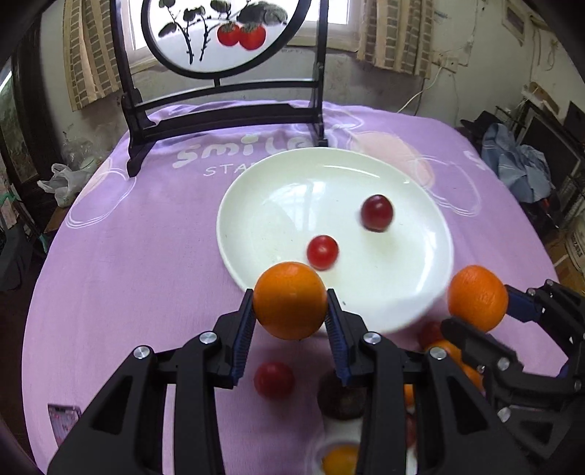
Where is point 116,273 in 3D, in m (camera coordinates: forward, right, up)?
(0.203, -0.200, -0.038)

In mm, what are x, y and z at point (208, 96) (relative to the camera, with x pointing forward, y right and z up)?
(812, -362, 648)

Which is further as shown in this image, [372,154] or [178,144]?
[178,144]

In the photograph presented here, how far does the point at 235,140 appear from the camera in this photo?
14.24 inches

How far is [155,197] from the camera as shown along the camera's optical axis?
0.276m

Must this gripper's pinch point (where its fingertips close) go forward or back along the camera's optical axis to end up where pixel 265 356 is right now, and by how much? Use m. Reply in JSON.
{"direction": "forward", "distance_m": 0.039}

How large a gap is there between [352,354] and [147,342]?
19.0 centimetres

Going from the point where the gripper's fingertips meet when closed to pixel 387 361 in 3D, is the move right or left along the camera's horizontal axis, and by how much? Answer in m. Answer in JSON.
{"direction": "right", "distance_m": 0.034}

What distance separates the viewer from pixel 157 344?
0.545 feet

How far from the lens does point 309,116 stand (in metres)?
0.355

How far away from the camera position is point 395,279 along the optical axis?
20.8 cm

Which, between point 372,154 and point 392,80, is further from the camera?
point 392,80

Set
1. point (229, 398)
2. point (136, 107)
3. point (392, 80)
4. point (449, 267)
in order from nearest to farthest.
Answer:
point (229, 398) < point (449, 267) < point (136, 107) < point (392, 80)

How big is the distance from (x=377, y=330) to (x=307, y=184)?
20.1 centimetres

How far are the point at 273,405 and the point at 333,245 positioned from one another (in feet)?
0.491

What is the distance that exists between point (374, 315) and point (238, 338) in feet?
0.458

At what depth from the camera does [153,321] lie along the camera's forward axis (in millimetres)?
178

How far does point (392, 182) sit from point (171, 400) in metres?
0.355

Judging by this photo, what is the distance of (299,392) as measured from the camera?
15.2 centimetres

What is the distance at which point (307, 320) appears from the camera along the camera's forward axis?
0.098m

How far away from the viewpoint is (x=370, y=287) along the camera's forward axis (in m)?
0.203

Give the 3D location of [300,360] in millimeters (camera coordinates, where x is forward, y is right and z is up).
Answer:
(168, 10, -100)

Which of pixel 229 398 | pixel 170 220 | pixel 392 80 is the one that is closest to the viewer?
pixel 229 398

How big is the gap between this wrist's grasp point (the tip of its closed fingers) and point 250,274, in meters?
0.071

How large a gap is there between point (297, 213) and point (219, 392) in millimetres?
203

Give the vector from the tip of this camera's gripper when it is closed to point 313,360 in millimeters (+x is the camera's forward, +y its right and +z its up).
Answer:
(38, 21, -65)
